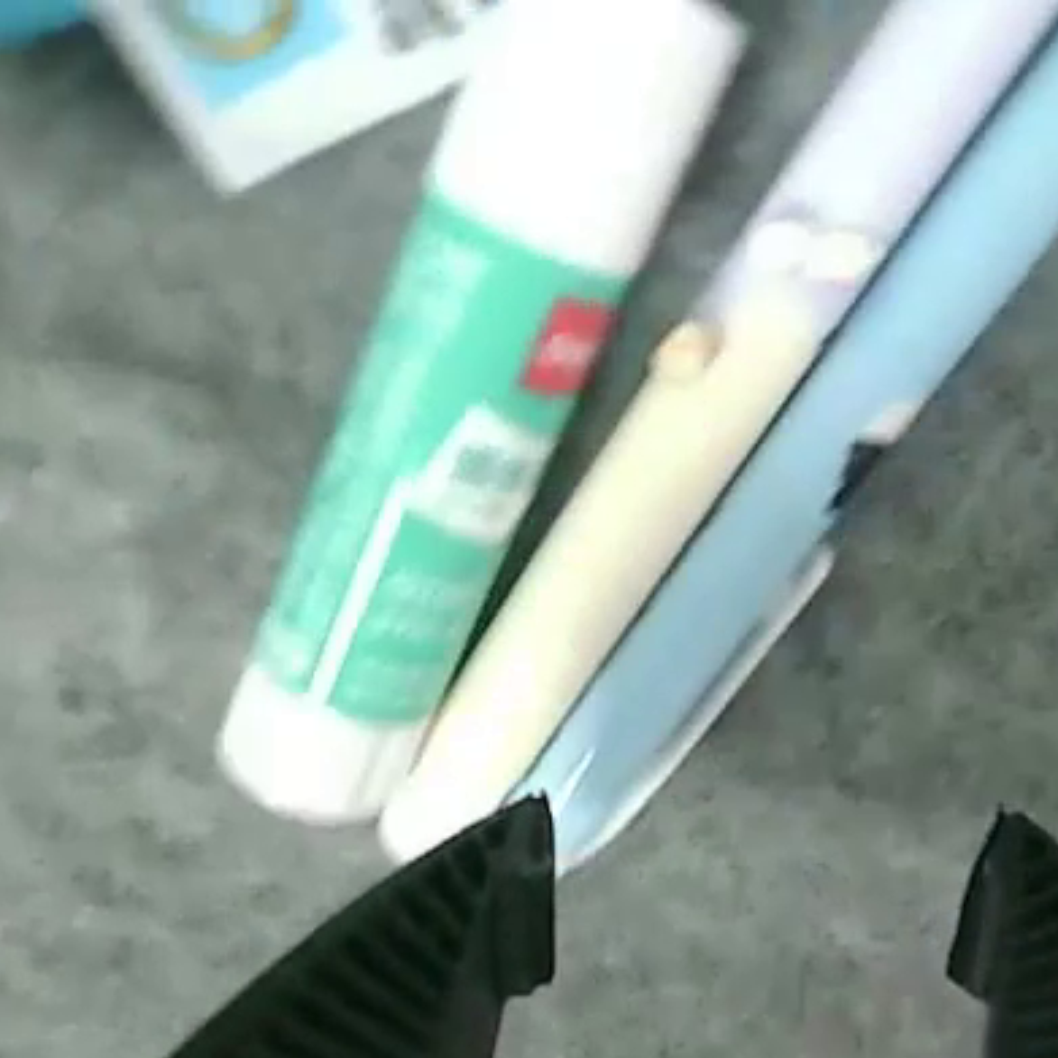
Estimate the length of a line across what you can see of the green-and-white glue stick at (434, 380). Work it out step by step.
Real span ≈ 2.0 cm
Edge pixels: (363, 347), (557, 437)
Apparent span = sqrt((557 - 363)^2 + (437 - 347)^2) = 214 px
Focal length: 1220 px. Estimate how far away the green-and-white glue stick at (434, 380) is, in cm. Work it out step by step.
Depth = focal length * real span / apparent span = 1220 * 2.0 / 214 = 11.4 cm
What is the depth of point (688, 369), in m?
0.122
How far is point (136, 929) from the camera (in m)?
0.158
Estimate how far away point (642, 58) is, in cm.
10.5
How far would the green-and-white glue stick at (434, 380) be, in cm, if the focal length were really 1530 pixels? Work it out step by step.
Depth = focal length * real span / apparent span = 1530 * 2.0 / 214 = 14.3 cm
